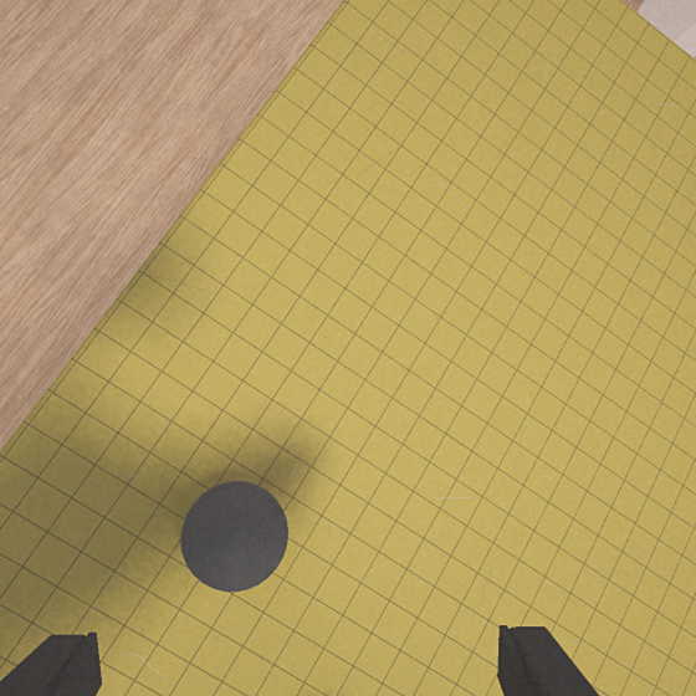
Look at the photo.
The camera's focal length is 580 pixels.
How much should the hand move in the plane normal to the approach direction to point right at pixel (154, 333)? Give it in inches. 3.0 inches to the left / 1.4 inches up
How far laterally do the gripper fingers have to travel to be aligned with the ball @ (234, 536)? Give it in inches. 1.3 inches to the left
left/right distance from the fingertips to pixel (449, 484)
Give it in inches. 2.3 inches to the right
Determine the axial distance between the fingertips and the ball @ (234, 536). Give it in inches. 4.1 inches
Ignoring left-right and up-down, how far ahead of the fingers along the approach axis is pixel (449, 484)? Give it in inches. 6.6 inches
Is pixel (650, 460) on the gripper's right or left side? right
